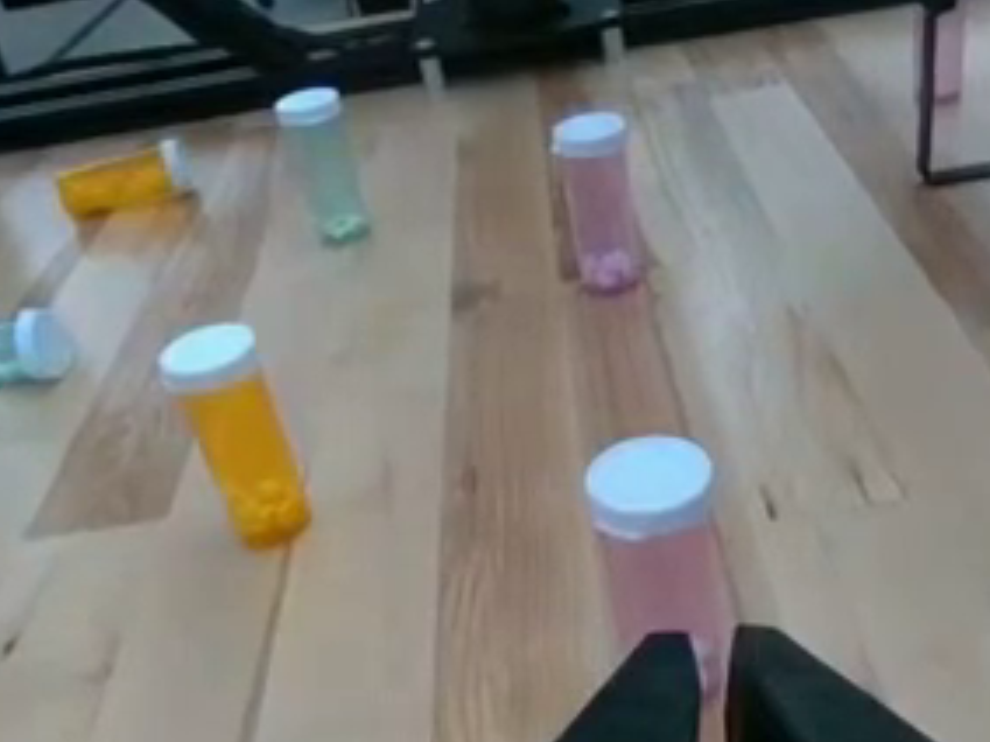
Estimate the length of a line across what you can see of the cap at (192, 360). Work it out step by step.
True size ~ 2.5 cm
Edge pixels: (158, 365), (252, 352)
Size in the image = sqrt((252 - 158)**2 + (365 - 352)**2) = 95 px
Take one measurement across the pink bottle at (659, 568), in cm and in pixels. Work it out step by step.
True size ~ 2.4 cm
Edge pixels: (608, 576), (719, 560)
Size in the image = sqrt((719 - 608)**2 + (576 - 560)**2) = 112 px
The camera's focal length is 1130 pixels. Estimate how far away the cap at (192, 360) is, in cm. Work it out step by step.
Depth = focal length * true size / size in the image = 1130 * 2.5 / 95 = 29.7 cm
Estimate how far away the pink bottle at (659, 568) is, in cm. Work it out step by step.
Depth = focal length * true size / size in the image = 1130 * 2.4 / 112 = 24.2 cm
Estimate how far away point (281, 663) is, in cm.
29.4
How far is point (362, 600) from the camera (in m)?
0.310
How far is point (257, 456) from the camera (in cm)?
31.9
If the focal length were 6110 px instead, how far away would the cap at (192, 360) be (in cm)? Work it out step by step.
Depth = focal length * true size / size in the image = 6110 * 2.5 / 95 = 160.8 cm
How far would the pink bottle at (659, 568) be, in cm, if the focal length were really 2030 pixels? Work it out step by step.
Depth = focal length * true size / size in the image = 2030 * 2.4 / 112 = 43.5 cm
